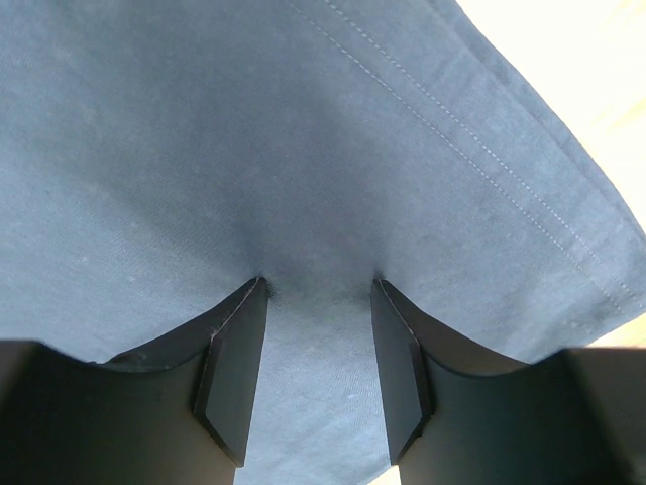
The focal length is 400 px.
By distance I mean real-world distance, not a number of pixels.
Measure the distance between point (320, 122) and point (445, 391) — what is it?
8.7 centimetres

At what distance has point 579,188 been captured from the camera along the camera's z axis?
0.434ft

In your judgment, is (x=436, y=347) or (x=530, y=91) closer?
(x=436, y=347)

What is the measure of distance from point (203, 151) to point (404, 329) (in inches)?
3.16

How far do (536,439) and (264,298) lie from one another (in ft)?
0.36

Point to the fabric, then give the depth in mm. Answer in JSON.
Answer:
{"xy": [252, 152], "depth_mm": 127}

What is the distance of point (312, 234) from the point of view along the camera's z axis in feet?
0.47

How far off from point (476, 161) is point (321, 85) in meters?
0.06

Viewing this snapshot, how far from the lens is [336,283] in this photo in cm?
15.3

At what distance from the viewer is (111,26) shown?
0.11 m

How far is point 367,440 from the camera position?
19.8 cm

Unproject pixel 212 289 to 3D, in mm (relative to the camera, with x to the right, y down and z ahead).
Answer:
(-44, 19, 154)

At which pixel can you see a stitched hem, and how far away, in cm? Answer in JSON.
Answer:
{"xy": [525, 192], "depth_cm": 13.3}

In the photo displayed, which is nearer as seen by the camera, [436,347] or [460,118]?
[436,347]

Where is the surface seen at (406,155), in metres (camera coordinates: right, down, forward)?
(0.026, -0.028, 0.127)

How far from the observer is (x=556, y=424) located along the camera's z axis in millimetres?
38

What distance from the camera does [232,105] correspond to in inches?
4.59

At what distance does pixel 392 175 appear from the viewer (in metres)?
0.13

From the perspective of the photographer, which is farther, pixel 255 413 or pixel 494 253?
pixel 255 413
